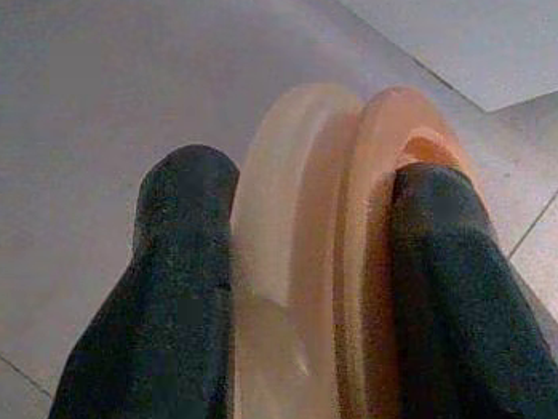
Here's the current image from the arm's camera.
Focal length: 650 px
Question: Give me the depth of the orange-and-cream disc near (328, 267).
Answer: 7.8 centimeters

Question: How far into the scene is the surface at (427, 309), counting from the camera?
Answer: 7.0 centimeters

Question: Can you tell how far the surface at (466, 56) is from the camera?
Answer: 56.9 centimeters

Question: From where this photo was taken, how far away is the surface at (143, 104)?
Answer: 66.2 centimeters

Question: Could you check if the surface at (183, 352) is closer to the camera than 9 centimeters?
Answer: yes

Question: Find the depth of the surface at (440, 45).
Answer: 57.8 centimeters

Question: Checking: how far is the surface at (494, 87) from my camera right now?
Answer: 59.0 centimeters

